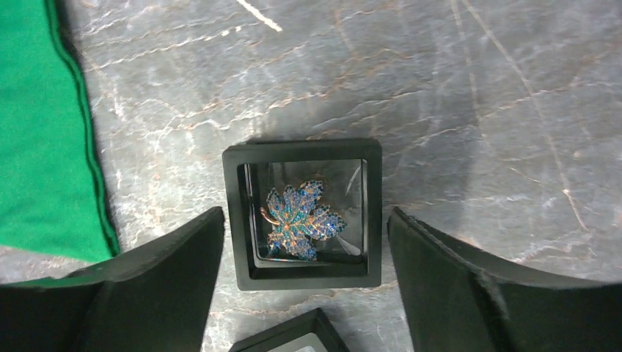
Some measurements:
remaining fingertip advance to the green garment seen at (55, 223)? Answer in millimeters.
Roughly 23 mm ahead of the tips.
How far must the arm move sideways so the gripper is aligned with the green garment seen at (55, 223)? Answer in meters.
Probably 0.162 m to the left.
